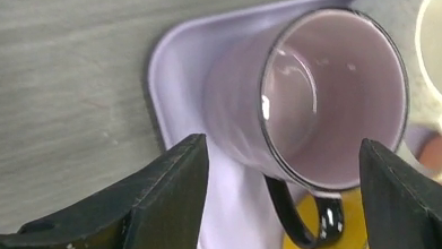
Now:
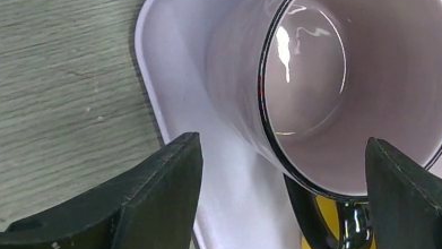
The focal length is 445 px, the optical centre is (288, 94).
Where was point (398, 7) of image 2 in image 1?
[355, 48]
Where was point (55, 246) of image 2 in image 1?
on the gripper
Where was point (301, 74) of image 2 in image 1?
[278, 105]
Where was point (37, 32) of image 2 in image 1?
[68, 71]
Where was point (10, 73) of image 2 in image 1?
[44, 104]
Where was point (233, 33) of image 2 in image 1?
[231, 69]
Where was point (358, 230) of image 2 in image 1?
[332, 223]
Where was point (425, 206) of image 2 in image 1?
on the gripper
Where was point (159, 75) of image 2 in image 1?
[165, 106]
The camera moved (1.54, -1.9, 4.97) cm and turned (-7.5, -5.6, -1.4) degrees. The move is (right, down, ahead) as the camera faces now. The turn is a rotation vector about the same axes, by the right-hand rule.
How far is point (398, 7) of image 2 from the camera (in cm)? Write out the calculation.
In image 1: (355, 48)
Lens distortion: small
Without the rotation = (355, 48) rotated by (7.5, 5.6, 1.4) degrees = (404, -11)
Parallax in y = -11 − 7 = -18 px
Pixels from centre = -11 − 94 = -105 px
Depth = (focal length × move down − pixels from centre × move ahead) ÷ parallax = (445 × (-1.9) − (-105) × 4.97) ÷ (-18) = (-845.5 − (-521.85)) ÷ (-18) = -323.65 ÷ (-18) = 18.0 cm
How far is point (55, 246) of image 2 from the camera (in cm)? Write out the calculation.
In image 1: it moves with the camera, so can't triangulate
Estimated depth ≈ 5.6 cm
